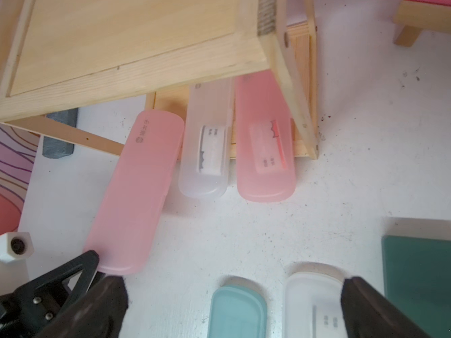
Input: Does a move to the right take the gripper away from the pink pencil case at (123,229)?
Output: Yes.
Input: Relative to the teal case at (237,310), tell me if the pink pencil case at (123,229) is right or left in the image.
Output: Left.
Input: When the teal case at (237,310) is moved to the pink pencil case at (123,229), is the motion up or down in the image?
Output: Up.
